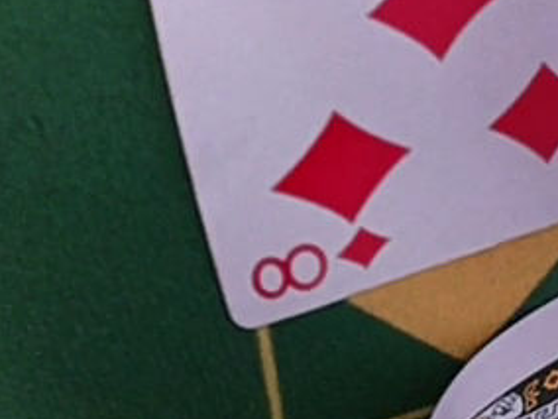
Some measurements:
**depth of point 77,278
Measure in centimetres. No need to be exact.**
The depth is 7 centimetres.

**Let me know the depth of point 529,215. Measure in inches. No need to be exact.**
3 inches or so.

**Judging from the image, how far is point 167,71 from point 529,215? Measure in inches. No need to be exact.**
roughly 2 inches

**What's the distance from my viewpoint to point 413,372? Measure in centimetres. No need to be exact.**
It's roughly 8 centimetres from the lens.

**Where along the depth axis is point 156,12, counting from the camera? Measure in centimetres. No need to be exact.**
6 centimetres, roughly.

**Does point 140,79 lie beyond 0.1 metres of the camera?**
No

